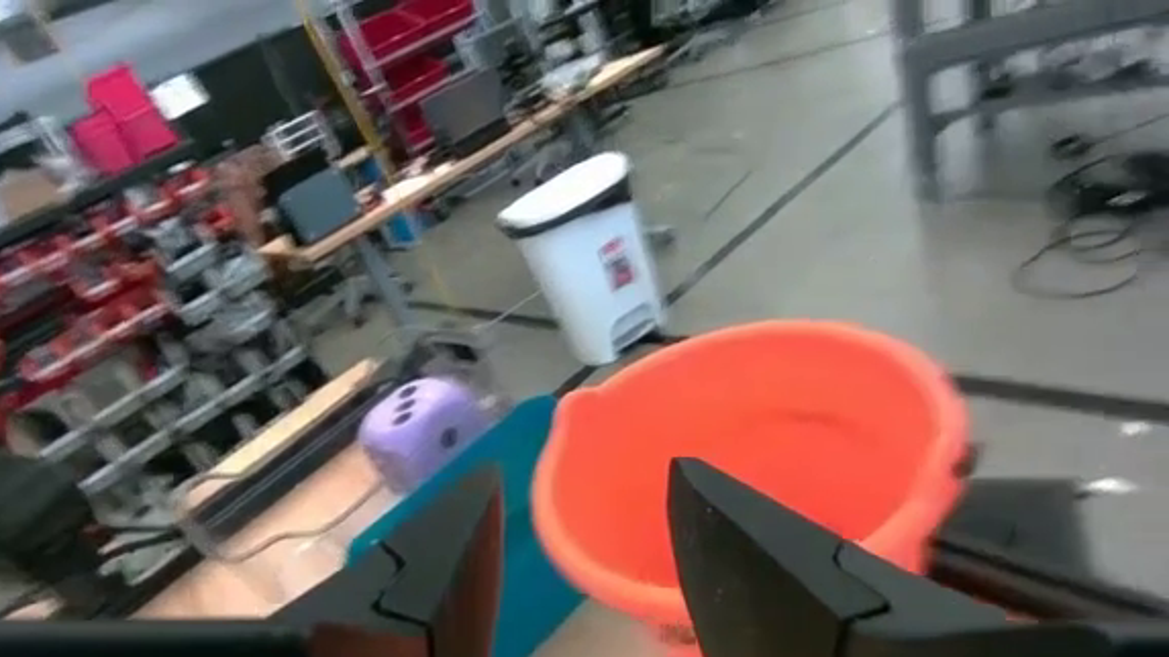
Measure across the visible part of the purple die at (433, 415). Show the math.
True size ≈ 9.5 cm
Endpoints: (376, 464), (467, 388)
Apparent size = √((467 - 376)² + (464 - 388)²) = 119 px
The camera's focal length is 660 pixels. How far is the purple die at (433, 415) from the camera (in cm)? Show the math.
Depth = focal length · true size / apparent size = 660 · 9.5 / 119 = 52.7 cm
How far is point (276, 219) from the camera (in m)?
2.40
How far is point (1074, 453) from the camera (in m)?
1.29
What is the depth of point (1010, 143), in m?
2.40
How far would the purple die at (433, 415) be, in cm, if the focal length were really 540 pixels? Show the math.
Depth = focal length · true size / apparent size = 540 · 9.5 / 119 = 43.1 cm
